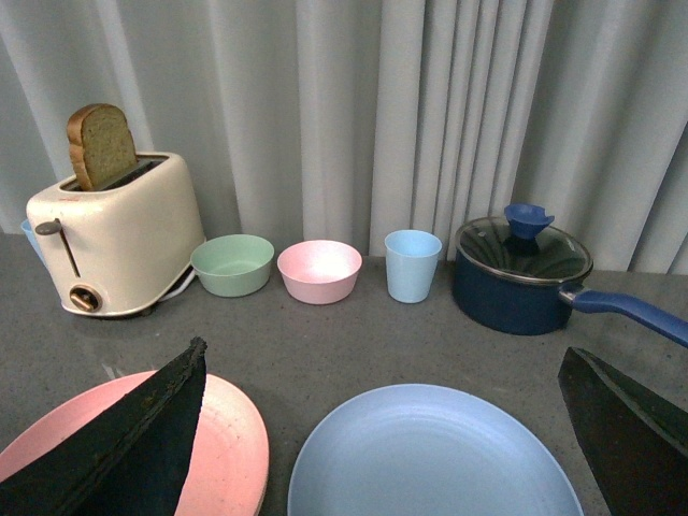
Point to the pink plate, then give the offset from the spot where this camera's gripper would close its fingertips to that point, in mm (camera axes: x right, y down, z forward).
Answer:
(231,453), offset (-106, 143, 271)

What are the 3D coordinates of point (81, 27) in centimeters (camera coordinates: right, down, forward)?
(-36.6, -32.9, 59.0)

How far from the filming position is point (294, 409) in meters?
0.431

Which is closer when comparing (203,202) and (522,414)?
(522,414)

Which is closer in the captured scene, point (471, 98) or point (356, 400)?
point (356, 400)

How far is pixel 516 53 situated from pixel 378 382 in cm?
41.4

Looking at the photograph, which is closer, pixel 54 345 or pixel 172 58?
pixel 54 345

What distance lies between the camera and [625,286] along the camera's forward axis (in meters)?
0.627

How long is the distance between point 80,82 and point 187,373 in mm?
706

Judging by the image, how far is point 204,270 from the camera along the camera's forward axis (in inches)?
24.53

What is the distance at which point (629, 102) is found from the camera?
0.561 meters

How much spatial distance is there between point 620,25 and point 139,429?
61.6 cm

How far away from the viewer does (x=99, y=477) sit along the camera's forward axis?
0.063 m

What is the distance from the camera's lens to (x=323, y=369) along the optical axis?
477 millimetres

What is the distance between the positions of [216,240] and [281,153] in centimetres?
16.5

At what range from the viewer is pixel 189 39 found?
58.0 centimetres

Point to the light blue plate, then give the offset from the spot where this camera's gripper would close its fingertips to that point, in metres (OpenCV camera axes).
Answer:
[431,457], offset (0.070, 0.151, 0.280)

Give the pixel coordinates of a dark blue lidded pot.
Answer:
[520,275]

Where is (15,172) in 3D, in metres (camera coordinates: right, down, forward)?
(-0.551, -0.152, 0.710)

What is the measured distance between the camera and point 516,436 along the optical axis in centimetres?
37.9
